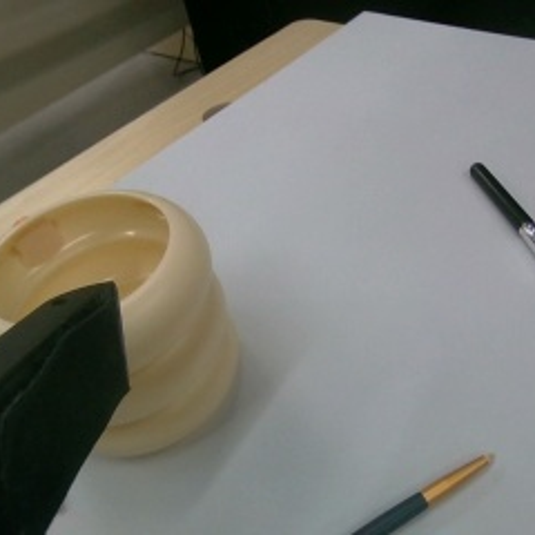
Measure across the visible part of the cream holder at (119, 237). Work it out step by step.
Physical size: about 12.6 cm
Opposite edges: (18, 226), (221, 399)
Size in the image = sqrt((221 - 18)^2 + (399 - 226)^2) = 267 px
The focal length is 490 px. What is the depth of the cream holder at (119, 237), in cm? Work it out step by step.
Depth = focal length * physical size / size in the image = 490 * 12.6 / 267 = 23.1 cm
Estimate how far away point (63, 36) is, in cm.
141.9
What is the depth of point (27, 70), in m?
1.37
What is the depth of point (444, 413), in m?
0.24
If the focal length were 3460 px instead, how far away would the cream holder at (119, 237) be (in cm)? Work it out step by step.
Depth = focal length * physical size / size in the image = 3460 * 12.6 / 267 = 163.3 cm
